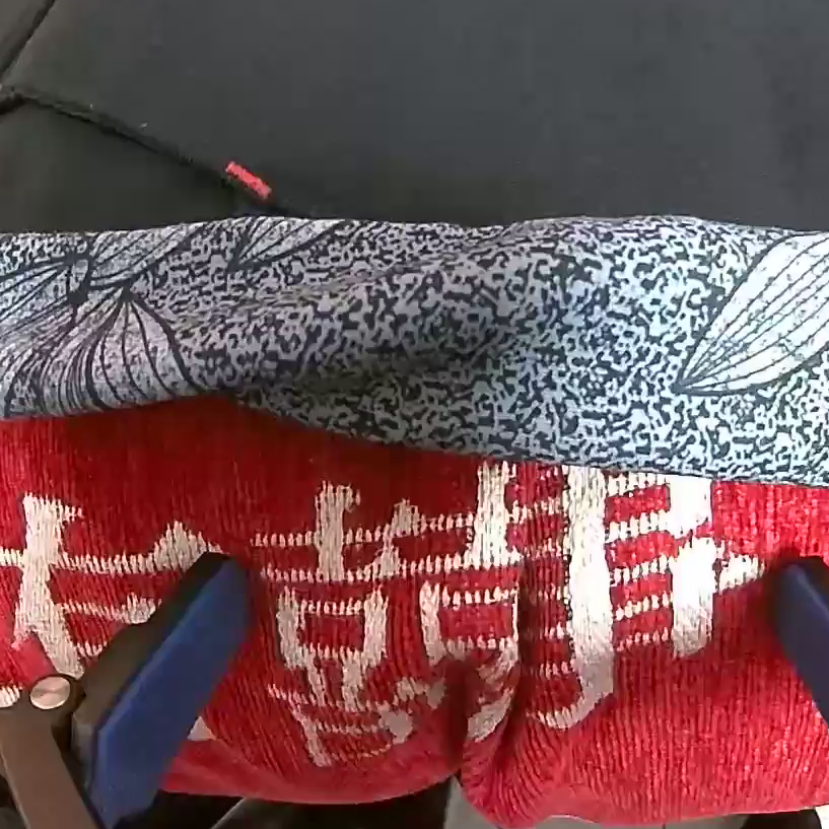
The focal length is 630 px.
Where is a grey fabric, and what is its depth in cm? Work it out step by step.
Location: (641, 342)
Endpoints: (546, 460), (563, 219)
Apparent span = sqrt((563 - 546)**2 + (460 - 219)**2) = 242 px
Physical span ~ 3.6 cm
Distance from the camera = focal length * physical span / apparent span = 630 * 3.6 / 242 = 9.4 cm
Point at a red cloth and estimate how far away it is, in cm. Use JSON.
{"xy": [562, 640], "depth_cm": 11.0}
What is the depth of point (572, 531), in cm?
10.9
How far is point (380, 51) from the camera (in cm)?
10.0
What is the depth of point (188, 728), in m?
0.079
